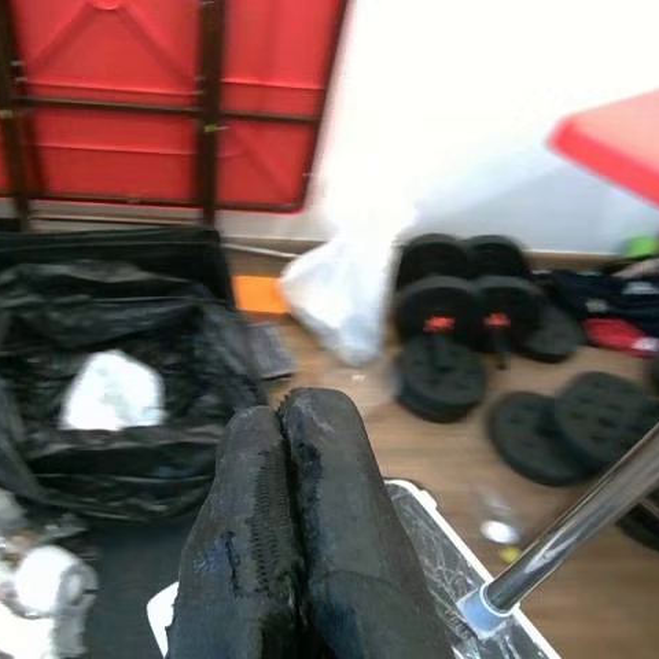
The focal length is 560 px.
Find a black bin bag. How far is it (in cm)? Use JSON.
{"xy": [44, 312], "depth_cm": 96.1}
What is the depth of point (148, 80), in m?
1.045
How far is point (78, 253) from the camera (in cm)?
95.5
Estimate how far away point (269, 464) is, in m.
0.074
